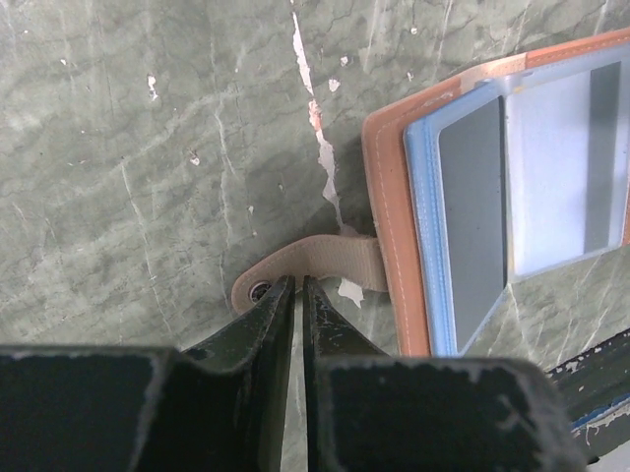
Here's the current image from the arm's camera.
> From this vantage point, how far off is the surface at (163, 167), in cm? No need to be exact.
12 centimetres
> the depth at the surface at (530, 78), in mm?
143 millimetres
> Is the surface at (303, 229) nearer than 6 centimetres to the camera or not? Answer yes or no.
no
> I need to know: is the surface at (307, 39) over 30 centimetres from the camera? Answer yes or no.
no
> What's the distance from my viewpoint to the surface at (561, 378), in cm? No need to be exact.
24 centimetres
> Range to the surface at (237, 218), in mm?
138 millimetres
